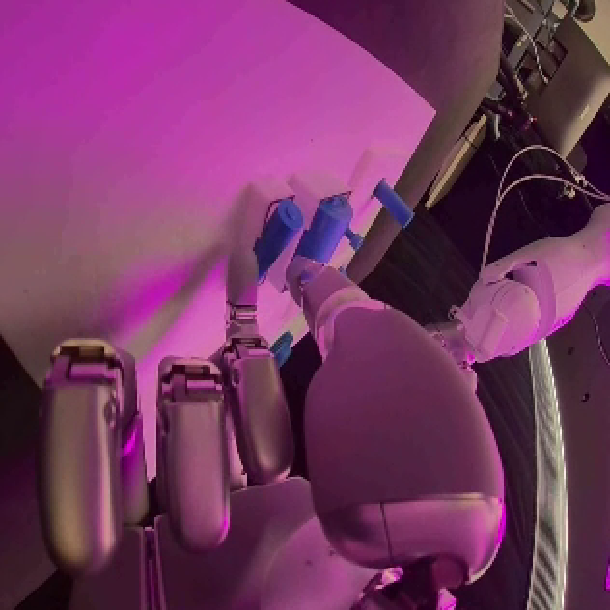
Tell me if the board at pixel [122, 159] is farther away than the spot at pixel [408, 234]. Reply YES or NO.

NO

